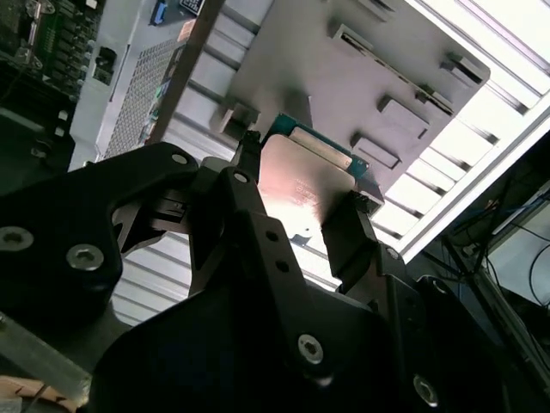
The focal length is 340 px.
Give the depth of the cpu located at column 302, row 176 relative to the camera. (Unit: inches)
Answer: 5.9 inches
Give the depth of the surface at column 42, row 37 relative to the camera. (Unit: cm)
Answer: 31.7 centimeters
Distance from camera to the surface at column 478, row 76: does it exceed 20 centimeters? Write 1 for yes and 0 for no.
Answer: 1
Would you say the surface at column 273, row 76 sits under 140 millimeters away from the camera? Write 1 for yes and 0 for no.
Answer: 0
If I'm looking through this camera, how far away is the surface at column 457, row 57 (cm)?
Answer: 31.5 centimeters
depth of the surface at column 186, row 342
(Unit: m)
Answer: 0.061 meters
